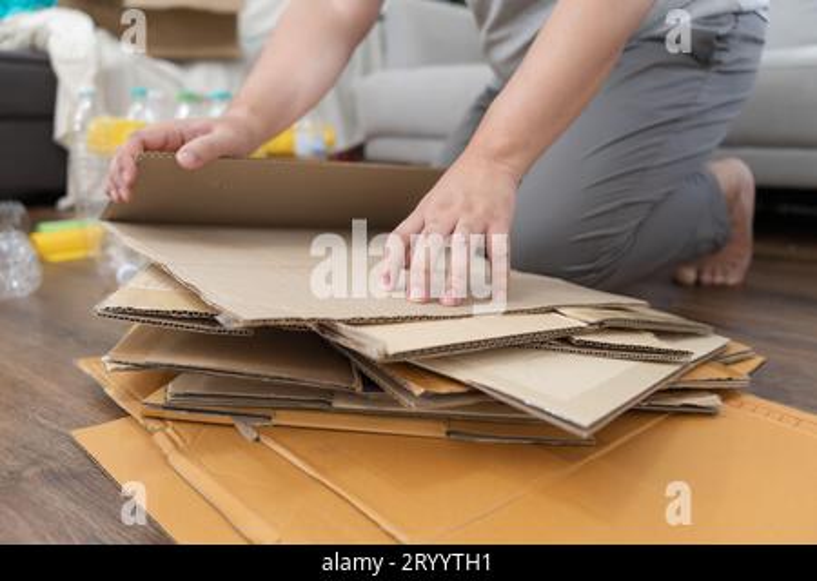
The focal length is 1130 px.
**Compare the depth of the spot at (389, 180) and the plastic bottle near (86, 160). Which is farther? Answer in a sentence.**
Between the spot at (389, 180) and the plastic bottle near (86, 160), the greater distance from the camera belongs to the plastic bottle near (86, 160).

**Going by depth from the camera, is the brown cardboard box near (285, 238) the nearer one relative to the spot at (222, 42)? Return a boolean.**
true

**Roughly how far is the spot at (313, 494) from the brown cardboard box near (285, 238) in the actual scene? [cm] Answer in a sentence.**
The direct distance between the spot at (313, 494) and the brown cardboard box near (285, 238) works out to 31.4 centimetres.

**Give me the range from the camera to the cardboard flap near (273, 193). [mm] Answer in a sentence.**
The distance between the lens and the cardboard flap near (273, 193) is 1153 millimetres.

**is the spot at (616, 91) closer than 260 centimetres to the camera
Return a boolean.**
true

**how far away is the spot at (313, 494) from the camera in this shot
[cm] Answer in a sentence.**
From where the picture was taken, the spot at (313, 494) is about 92.0 centimetres away.

